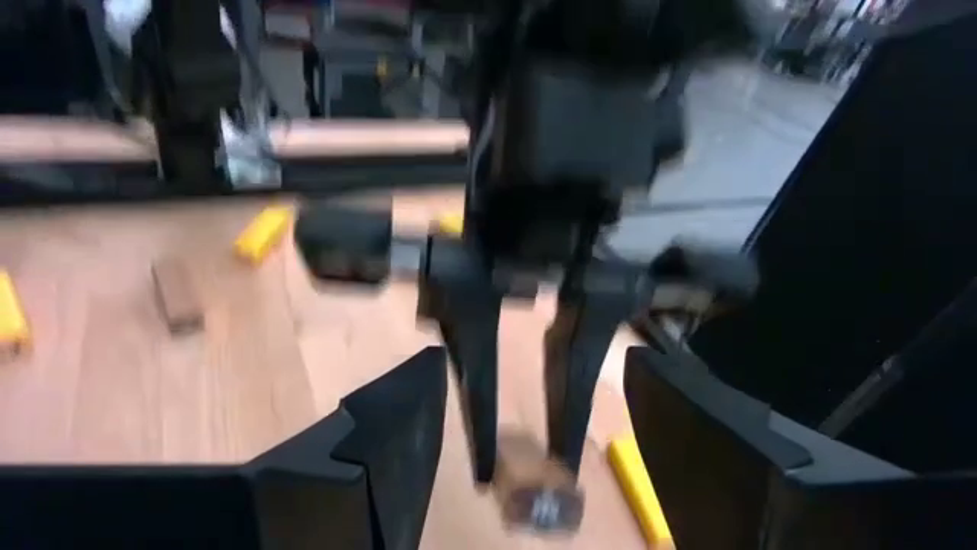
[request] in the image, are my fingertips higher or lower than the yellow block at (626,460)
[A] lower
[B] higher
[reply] [B] higher
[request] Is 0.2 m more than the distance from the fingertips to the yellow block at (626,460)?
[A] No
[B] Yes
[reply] [A] No
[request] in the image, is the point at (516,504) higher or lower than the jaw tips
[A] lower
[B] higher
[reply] [A] lower
